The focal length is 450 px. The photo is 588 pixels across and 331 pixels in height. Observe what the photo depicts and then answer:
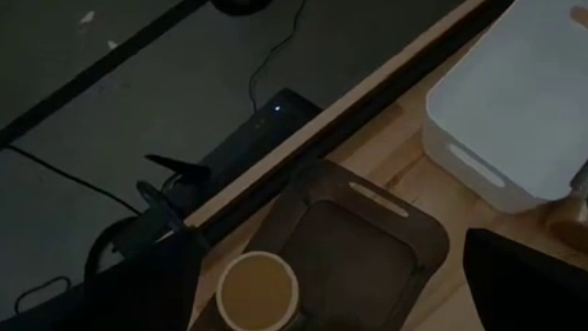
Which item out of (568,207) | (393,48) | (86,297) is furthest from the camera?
(393,48)

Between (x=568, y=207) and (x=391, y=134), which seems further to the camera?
(x=391, y=134)

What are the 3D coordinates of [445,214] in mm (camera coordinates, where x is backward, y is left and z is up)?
(-428, -146, -47)

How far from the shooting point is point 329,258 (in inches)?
16.75

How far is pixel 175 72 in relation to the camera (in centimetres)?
154.7

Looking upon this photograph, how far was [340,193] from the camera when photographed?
1.460ft

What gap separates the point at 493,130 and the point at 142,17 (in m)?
1.507

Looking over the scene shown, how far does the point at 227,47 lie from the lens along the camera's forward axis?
1563 mm

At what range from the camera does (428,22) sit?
5.002 ft

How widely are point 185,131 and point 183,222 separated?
1.087m

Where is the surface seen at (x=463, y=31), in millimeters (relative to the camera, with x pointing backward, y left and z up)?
(-492, -187, 148)

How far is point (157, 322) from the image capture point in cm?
8.0

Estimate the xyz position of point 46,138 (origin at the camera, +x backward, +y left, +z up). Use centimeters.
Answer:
(-150.0, 83.5, 9.0)

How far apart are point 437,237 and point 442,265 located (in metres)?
0.026

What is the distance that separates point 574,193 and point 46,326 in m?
0.424

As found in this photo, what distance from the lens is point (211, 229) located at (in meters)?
0.438

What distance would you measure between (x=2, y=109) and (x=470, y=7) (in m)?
1.617

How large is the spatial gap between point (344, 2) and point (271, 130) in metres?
0.910

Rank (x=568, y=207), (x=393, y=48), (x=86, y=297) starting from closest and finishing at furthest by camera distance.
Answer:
(x=86, y=297), (x=568, y=207), (x=393, y=48)

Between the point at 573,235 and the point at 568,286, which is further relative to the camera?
the point at 573,235

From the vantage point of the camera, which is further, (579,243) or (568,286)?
(579,243)

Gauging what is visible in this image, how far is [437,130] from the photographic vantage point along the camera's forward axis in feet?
1.259

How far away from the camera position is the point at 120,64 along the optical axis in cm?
158.1
